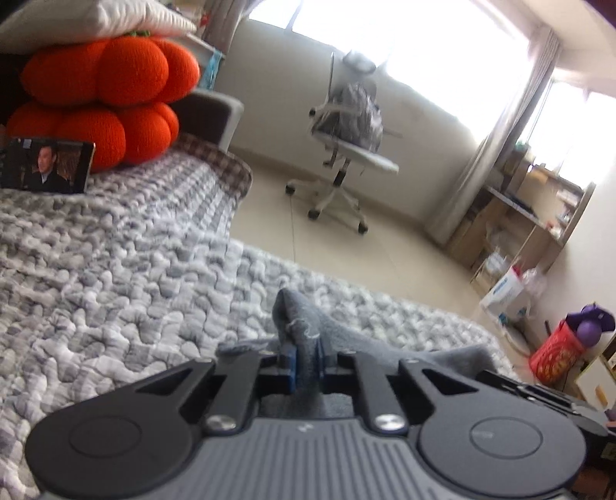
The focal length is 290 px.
more distant: point (116, 239) or point (436, 249): point (436, 249)
more distant: point (95, 172) or point (459, 86): point (459, 86)
more distant: point (225, 53) or point (419, 154): point (419, 154)
point (459, 86) distance from point (300, 92): 1.4 m
distance point (95, 172) to point (436, 249): 2.4 m
point-to-point distance point (116, 239)–point (419, 154): 2.4 m
camera range to point (300, 92): 1.8 m
